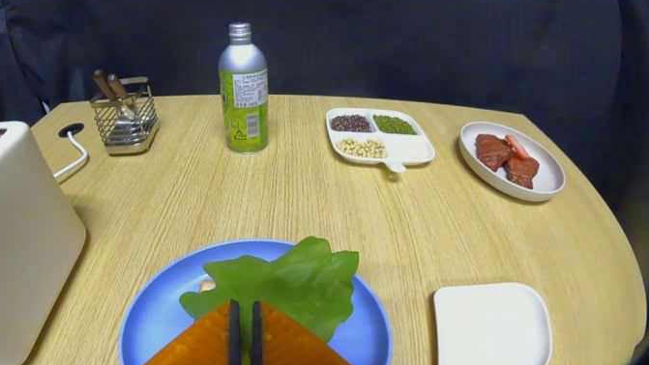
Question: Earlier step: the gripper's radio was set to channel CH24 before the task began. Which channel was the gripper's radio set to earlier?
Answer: The gripper's radio was set to channel CH24.

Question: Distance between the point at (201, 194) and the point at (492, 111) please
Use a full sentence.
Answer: The point at (492, 111) lies at a distance from the point at (201, 194) of about 68 cm.

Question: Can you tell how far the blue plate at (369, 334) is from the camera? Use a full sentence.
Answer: From where the picture was taken, the blue plate at (369, 334) is about 22 cm away.

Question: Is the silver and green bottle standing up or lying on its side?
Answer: Standing upright

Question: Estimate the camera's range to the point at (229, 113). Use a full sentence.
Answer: The range from the camera to the point at (229, 113) is 40 cm.

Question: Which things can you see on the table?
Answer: There is a blue plate with a green leaf, a silver and green bottle, a divided white dish of beans, a white bowl with reddish-brown pieces, a white square dish, a small wire basket with utensils, and part of a white object at the left.

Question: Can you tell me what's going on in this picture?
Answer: A gripper with orange fingers is at a green leaf over a blue plate on a wooden table, with a bottle, dishes of food and a small utensil basket around it.

